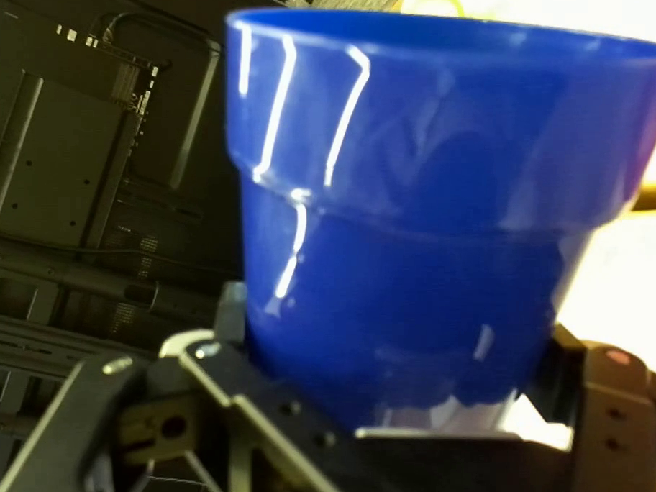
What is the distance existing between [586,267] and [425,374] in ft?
0.547

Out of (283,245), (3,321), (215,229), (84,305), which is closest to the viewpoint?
(283,245)

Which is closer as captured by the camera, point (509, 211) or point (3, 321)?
point (509, 211)

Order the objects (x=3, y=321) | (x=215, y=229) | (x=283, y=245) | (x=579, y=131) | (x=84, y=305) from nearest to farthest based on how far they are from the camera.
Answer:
(x=579, y=131) → (x=283, y=245) → (x=3, y=321) → (x=84, y=305) → (x=215, y=229)

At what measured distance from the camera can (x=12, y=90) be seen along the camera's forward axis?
86.4 centimetres

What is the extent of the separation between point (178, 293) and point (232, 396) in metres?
0.905

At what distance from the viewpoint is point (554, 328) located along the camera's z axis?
12.6cm

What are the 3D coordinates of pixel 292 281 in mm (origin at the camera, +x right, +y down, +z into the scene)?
(-7, 7, 107)

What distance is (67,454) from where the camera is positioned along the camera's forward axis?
8.1 cm

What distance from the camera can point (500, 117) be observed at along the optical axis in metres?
0.079

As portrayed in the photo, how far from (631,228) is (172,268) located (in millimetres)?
880

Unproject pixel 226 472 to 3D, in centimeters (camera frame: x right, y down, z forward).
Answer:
(-2.0, 4.4, 10.1)

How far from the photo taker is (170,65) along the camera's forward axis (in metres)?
0.982

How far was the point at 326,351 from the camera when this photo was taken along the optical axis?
0.113 m

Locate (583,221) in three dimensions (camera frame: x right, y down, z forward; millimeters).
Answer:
(43, -4, 93)

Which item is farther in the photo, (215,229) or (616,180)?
(215,229)

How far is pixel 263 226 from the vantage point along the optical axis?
107 millimetres

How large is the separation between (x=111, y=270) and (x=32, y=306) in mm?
148

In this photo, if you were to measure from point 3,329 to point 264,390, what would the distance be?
891 millimetres

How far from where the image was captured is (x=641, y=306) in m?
0.221

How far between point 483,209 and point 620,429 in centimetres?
4.4

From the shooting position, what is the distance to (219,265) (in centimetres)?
104.7
